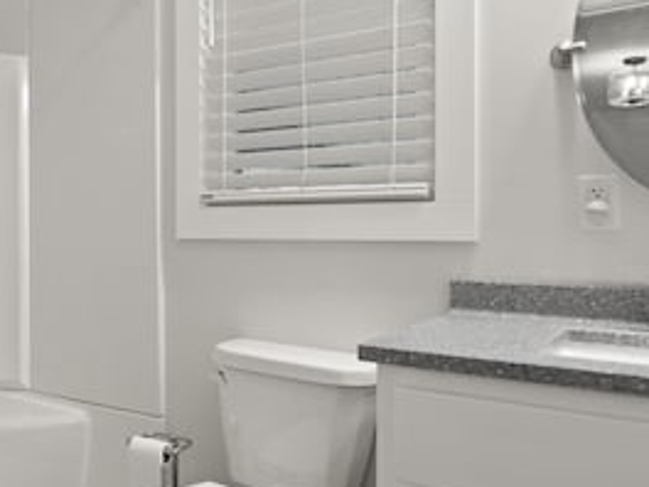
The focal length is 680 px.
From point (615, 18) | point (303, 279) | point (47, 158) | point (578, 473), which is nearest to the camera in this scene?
point (578, 473)

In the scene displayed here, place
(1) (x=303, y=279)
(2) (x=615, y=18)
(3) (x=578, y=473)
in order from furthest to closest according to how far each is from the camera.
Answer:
(1) (x=303, y=279) → (2) (x=615, y=18) → (3) (x=578, y=473)

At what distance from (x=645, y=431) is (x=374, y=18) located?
43.0 inches

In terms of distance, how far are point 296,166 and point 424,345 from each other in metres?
0.74

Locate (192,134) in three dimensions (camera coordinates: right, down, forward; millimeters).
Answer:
(-391, -316, 1922)

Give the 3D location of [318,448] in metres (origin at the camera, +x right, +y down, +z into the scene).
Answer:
(-0.03, 0.47, 1.58)

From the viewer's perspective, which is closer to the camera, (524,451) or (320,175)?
(524,451)

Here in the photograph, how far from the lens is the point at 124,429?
6.72ft

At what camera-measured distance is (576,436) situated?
3.64 feet

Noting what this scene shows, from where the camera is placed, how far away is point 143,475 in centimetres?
180

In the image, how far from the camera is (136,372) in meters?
2.04

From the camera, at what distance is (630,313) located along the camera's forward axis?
4.97 ft

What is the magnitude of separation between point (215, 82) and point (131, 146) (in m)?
0.35

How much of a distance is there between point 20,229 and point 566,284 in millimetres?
1719

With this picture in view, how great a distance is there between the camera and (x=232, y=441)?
5.53 feet

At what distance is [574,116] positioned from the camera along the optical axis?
1.57 meters

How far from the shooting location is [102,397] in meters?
2.10

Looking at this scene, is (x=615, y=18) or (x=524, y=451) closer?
(x=524, y=451)

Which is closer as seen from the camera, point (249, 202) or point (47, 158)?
point (249, 202)

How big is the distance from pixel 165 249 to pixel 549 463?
48.6 inches

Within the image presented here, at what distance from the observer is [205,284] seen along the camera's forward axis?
1.94m

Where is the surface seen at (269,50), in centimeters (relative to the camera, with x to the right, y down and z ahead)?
(-16, -52, 184)

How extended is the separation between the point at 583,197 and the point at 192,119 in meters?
1.01
